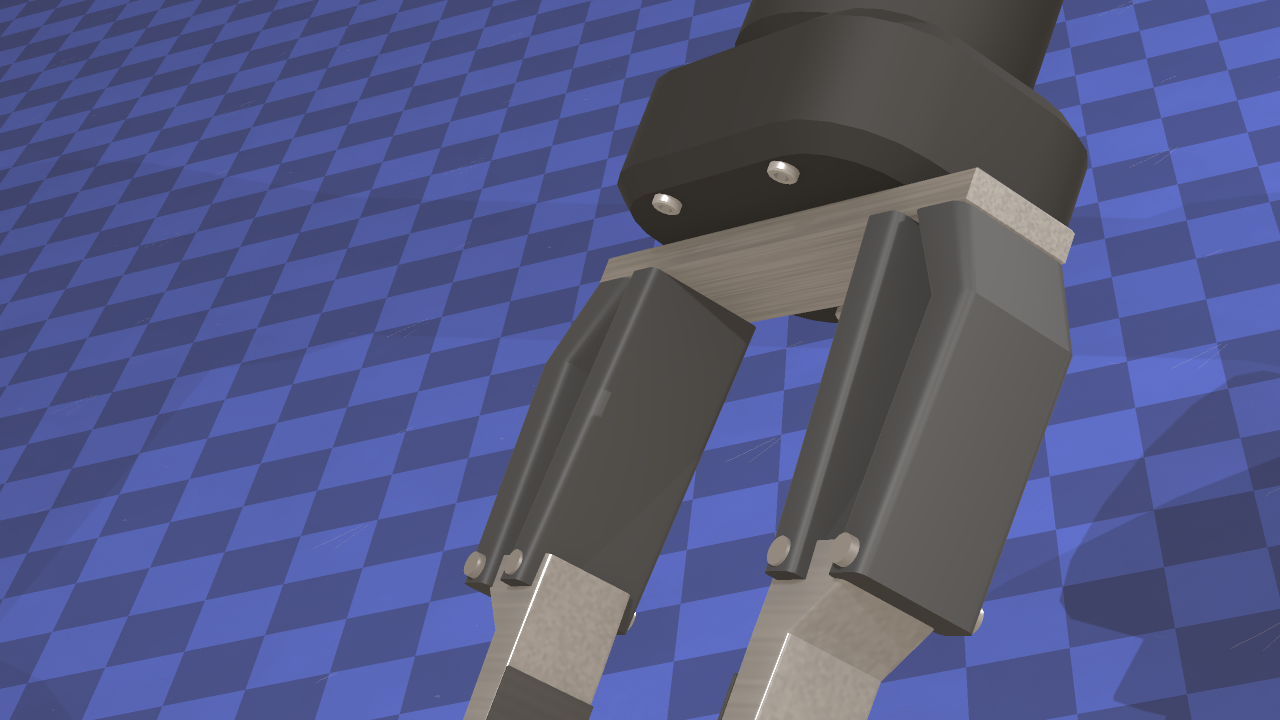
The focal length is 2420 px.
**Point (890, 391) is how far from the camera? Report lengths in centimeters.**
Depth: 35.3 cm.

**Between point (860, 203) and point (1071, 321), which is further from where the shot was taken?**
Looks like point (1071, 321).

**Distance of point (554, 524) from the lens? Report lengths in centimeters.**
Approximately 40.8 cm.

